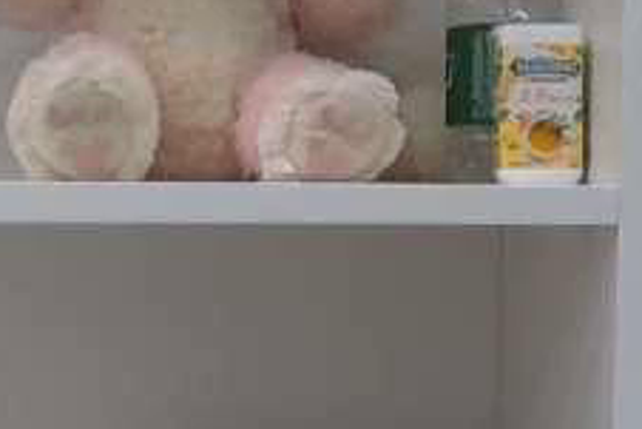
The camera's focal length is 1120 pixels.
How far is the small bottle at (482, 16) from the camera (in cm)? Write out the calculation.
Real size: about 4.7 cm
Opposite edges: (447, 16), (535, 17)
Size in the image = sqrt((535 - 447)^2 + (17 - 16)^2) = 88 px
Distance from the camera = focal length * real size / size in the image = 1120 * 4.7 / 88 = 59.8 cm
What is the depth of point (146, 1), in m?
0.598
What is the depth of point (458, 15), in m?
0.605
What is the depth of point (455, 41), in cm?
60.5
